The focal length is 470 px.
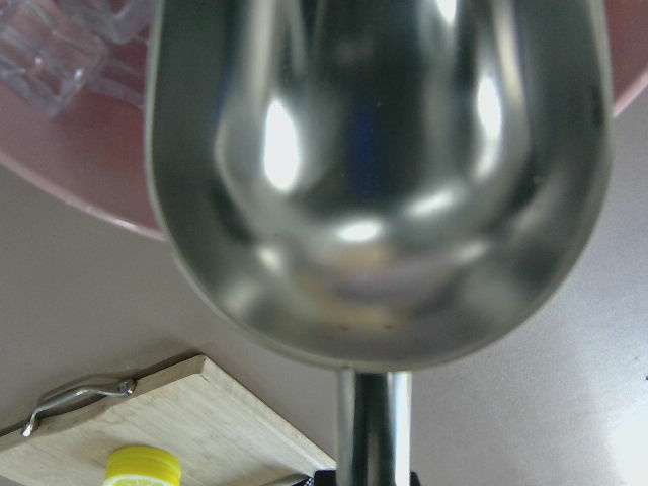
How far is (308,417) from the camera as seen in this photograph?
383mm

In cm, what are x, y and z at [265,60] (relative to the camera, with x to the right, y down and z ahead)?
(-1.5, -4.6, 11.9)

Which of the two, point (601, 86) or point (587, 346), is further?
point (587, 346)

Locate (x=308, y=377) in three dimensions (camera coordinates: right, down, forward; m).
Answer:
(-0.013, 0.101, 0.348)

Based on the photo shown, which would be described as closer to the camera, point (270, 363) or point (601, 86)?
point (601, 86)

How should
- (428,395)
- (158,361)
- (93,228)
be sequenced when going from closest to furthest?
(93,228) < (158,361) < (428,395)

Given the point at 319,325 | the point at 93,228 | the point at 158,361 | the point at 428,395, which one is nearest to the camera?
the point at 319,325

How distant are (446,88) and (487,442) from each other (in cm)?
38.9

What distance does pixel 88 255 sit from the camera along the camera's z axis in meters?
0.268

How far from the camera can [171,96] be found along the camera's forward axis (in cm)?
10.9

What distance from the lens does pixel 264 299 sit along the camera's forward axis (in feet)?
0.371

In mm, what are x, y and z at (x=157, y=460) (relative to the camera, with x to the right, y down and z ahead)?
(-133, 173, 370)

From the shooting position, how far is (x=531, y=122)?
117 millimetres

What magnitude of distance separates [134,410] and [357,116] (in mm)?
306

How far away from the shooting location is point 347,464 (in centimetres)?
10.4

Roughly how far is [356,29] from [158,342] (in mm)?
264

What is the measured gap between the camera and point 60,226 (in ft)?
0.835

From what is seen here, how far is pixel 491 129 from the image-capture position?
119 millimetres

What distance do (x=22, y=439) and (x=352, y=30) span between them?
40.7 cm

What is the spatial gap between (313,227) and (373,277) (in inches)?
0.78

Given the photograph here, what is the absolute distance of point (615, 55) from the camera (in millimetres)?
122

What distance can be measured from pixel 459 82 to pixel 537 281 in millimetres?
56
